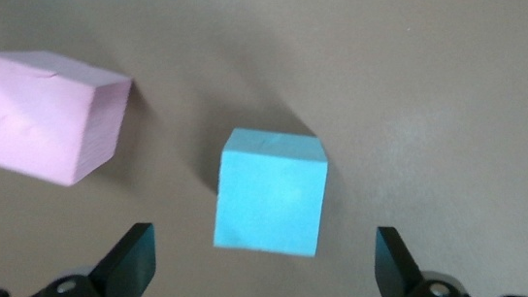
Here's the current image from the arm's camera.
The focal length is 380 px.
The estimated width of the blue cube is 6 centimetres.
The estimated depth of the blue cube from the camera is 22 centimetres.
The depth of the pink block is 21 centimetres.
